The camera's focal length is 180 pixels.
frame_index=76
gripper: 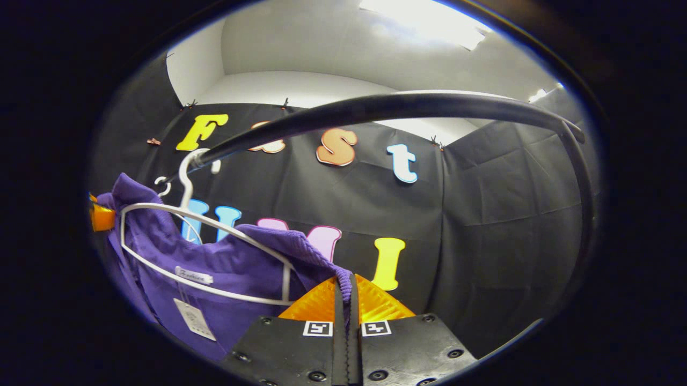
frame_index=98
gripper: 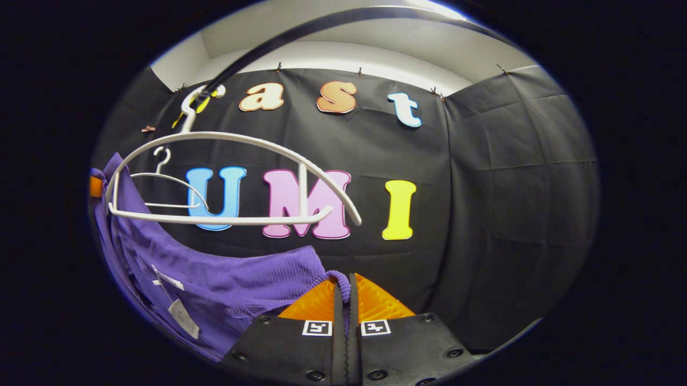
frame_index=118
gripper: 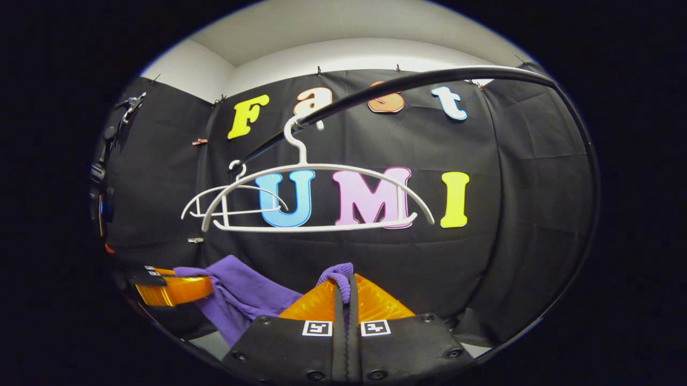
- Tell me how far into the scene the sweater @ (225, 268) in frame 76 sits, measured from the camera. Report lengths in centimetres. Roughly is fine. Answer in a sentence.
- The sweater @ (225, 268) in frame 76 sits about 16 centimeters away.
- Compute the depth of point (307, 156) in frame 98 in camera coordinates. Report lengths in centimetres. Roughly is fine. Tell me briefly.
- About 67 centimeters.
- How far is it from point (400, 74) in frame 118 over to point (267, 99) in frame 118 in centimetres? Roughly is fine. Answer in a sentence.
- My estimate is 81 centimeters.
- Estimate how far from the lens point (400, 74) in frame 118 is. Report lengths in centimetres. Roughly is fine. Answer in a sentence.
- I'd estimate 74 centimeters.
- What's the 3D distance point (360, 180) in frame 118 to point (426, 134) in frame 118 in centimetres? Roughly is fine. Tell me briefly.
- Straight line: 42 centimeters.
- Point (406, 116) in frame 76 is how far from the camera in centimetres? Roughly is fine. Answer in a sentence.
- The depth is 7 centimeters.
